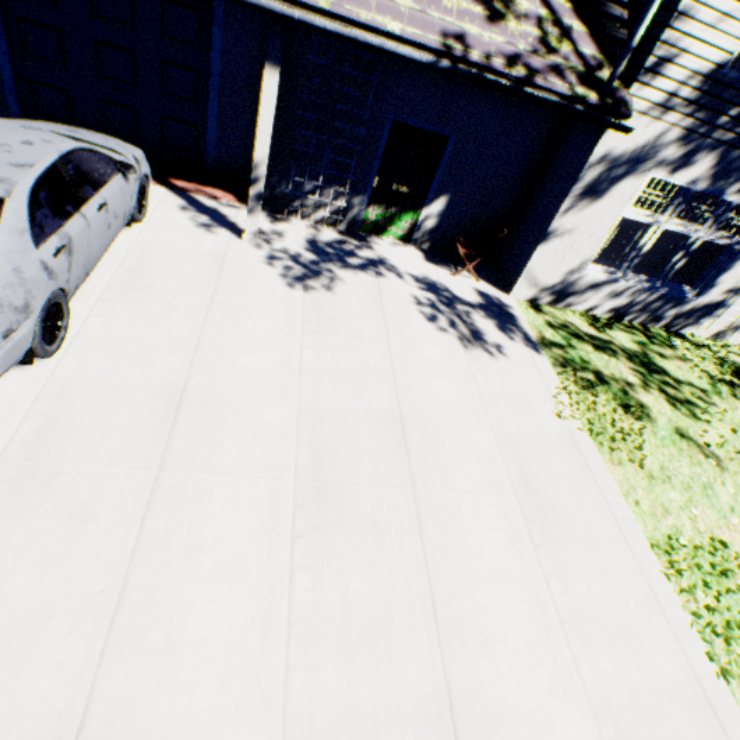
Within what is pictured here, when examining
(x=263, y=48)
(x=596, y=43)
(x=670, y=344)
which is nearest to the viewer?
(x=596, y=43)

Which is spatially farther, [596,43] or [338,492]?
[596,43]

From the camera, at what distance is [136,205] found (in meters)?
6.44

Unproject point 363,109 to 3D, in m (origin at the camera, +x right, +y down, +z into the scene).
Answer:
(-0.10, -4.33, 7.11)

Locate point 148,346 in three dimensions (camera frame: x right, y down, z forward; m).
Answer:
(-2.55, -0.28, 5.19)

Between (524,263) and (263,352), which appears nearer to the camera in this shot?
(263,352)

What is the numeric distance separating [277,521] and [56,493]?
183 centimetres

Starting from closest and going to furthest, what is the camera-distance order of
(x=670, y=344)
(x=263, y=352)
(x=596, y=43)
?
(x=263, y=352)
(x=596, y=43)
(x=670, y=344)

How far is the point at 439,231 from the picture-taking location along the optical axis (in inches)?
347

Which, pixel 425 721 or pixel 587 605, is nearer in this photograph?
pixel 425 721

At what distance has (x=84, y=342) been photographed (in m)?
4.98

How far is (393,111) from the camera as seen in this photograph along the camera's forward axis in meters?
7.16

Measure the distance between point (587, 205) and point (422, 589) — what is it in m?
6.56

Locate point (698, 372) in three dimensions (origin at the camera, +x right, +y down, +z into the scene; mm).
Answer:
(6395, 16, 8599)

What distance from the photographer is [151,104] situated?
7.93 metres

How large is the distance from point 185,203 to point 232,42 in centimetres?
285

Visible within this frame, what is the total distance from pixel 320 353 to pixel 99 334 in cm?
256

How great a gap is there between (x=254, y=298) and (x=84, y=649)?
170 inches

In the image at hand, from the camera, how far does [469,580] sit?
4.32 meters

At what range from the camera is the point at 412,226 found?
8755mm

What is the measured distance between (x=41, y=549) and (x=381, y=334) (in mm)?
4476

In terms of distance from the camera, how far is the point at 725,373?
8.78 metres

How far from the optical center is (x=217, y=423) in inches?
186
